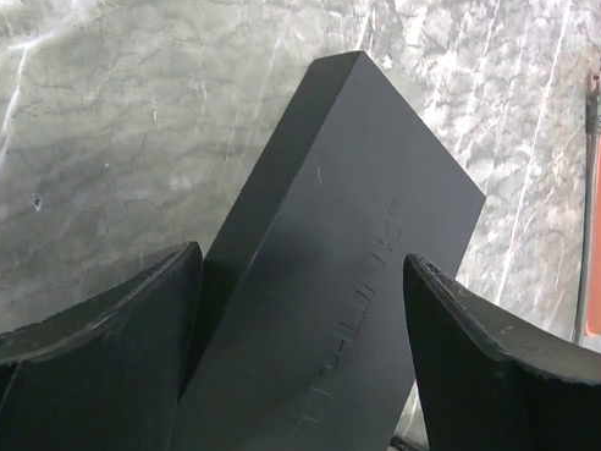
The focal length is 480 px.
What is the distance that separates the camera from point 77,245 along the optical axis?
135 mm

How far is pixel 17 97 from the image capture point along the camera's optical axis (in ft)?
0.397

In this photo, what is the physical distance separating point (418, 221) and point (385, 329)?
4.3cm

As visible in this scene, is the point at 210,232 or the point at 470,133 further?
the point at 470,133

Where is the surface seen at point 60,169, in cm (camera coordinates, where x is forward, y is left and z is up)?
(13.0, 6.4, 1.5)

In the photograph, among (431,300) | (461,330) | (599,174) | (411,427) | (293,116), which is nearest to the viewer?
(461,330)

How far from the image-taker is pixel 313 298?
156mm

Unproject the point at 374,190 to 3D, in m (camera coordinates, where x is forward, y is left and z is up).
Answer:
(0.167, -0.026, 0.013)

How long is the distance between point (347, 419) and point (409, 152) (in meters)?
0.101

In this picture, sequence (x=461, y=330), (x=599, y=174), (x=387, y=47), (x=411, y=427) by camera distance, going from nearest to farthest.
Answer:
1. (x=461, y=330)
2. (x=387, y=47)
3. (x=411, y=427)
4. (x=599, y=174)

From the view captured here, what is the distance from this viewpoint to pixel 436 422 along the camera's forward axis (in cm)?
10.8

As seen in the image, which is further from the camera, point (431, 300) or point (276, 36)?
point (276, 36)

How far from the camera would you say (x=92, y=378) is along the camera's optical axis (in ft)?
0.269

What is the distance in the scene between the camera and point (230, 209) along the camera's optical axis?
163 mm

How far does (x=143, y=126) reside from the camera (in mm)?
141

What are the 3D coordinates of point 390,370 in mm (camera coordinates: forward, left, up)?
(187, -35, -56)

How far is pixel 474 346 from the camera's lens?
8.1cm

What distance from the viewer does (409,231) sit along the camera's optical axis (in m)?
0.183

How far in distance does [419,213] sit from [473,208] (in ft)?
0.123

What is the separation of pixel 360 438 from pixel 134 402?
0.355ft

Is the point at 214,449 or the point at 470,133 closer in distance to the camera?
the point at 214,449

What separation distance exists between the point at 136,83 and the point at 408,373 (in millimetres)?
147

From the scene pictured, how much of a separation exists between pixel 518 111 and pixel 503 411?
24.6 cm
